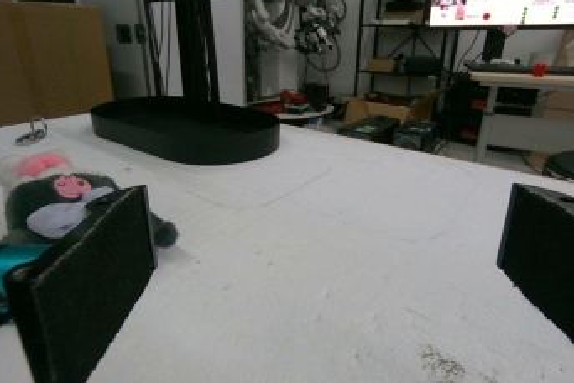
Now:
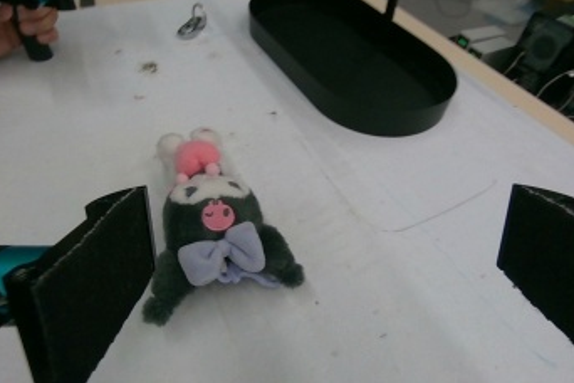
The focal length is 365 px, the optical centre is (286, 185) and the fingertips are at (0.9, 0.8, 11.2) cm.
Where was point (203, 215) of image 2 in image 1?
[55, 186]
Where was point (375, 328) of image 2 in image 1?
[260, 261]
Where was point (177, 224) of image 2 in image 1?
[24, 200]
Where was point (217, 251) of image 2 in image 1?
[74, 207]
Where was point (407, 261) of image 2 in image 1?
[275, 219]
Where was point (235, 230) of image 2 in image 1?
[93, 192]
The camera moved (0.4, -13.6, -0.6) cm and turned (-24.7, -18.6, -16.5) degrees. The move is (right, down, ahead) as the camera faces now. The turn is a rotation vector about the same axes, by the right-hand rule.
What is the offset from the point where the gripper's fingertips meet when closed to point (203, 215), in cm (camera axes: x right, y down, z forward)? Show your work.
Same point in image 1: (55, 186)
Lens distortion: small
With the camera's turn undone = (55, 186) rotated by (24.7, 18.6, 16.5) degrees = (210, -20)
Parallax in y = -20 - 215 = -235 px
Pixels from centre = -20 - 185 = -205 px
Depth = (focal length × move down - pixels from centre × move ahead) / parallax = (365 × (-13.6) - (-205) × (-0.6)) / (-235) = (-4964 - 123) / (-235) = -5087 / (-235) = 21.6 cm
Right of the camera = (x - centre x) × depth / focal length = (203 - 286) × 21.6 / 365 = -4.9 cm
Down from the camera = (y - centre y) × depth / focal length = (215 - 185) × 21.6 / 365 = 1.8 cm
From the fingertips = (right, down, depth) - fingertips = (-4.9, 1.8, 21.6) - (0.9, 0.8, 11.2) = (-5.8, 1.0, 10.4) cm
Between the fingers? no
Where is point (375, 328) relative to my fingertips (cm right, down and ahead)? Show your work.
Same point in image 1: (260, 261)
Lens distortion: small
With the camera's turn undone = (260, 261) rotated by (24.7, 18.6, 16.5) degrees = (383, 109)
Parallax in y = 109 - 328 = -219 px
Pixels from centre = 109 - 185 = -76 px
Depth = (focal length × move down - pixels from centre × move ahead) / parallax = (365 × (-13.6) - (-76) × (-0.6)) / (-219) = (-4964 - 45.6) / (-219) = -5009.6 / (-219) = 22.9 cm
Right of the camera = (x - centre x) × depth / focal length = (375 - 286) × 22.9 / 365 = 5.6 cm
Down from the camera = (y - centre y) × depth / focal length = (328 - 185) × 22.9 / 365 = 9.0 cm
From the fingertips = (right, down, depth) - fingertips = (5.6, 9.0, 22.9) - (0.9, 0.8, 11.2) = (4.7, 8.2, 11.7) cm
Between the fingers? no
